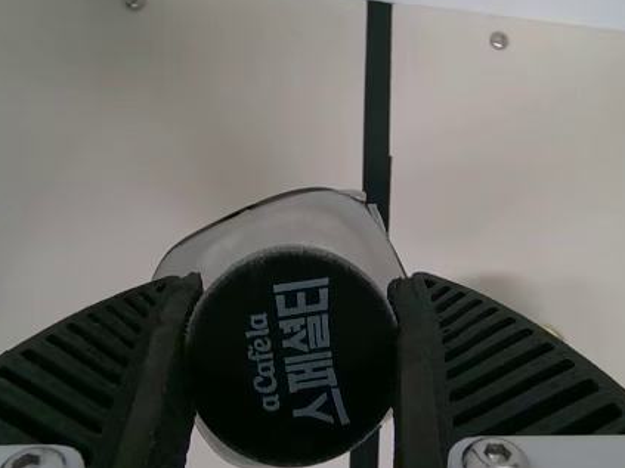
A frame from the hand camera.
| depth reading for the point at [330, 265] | 95 mm. |
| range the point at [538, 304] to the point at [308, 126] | 196 mm. |
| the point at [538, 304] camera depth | 382 mm. |
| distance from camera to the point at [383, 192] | 388 mm. |
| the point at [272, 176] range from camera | 384 mm. |
